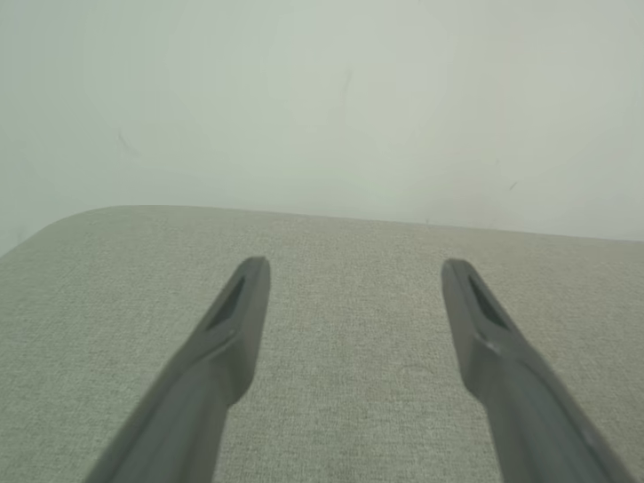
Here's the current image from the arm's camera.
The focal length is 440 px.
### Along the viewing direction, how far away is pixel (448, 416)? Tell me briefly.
24.1 centimeters from the camera.

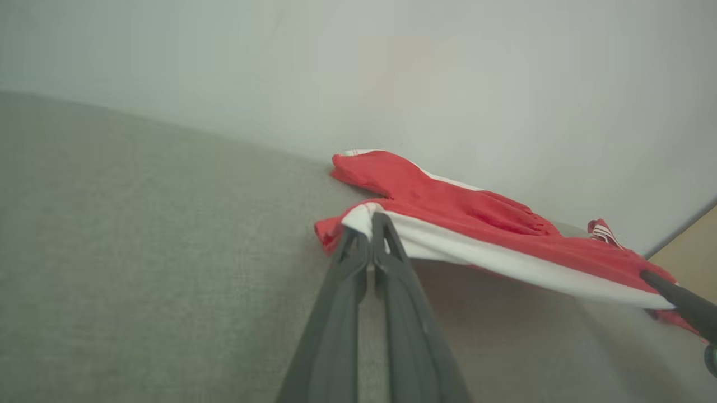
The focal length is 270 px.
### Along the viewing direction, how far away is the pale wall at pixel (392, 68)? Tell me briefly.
45.1 centimeters from the camera.

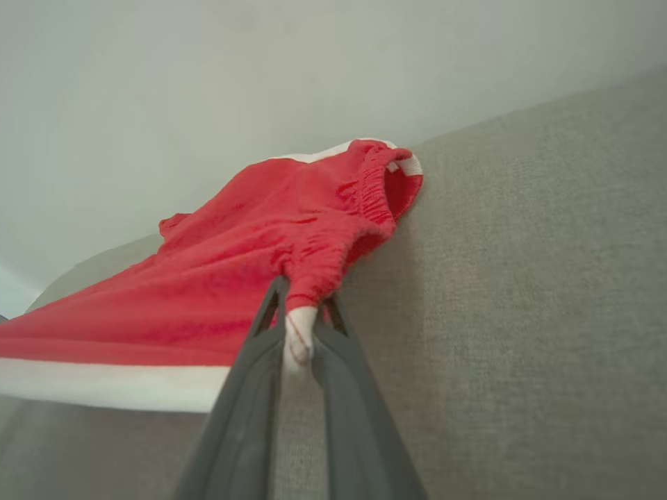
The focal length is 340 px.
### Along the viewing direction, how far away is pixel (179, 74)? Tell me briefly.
44.6 centimeters from the camera.

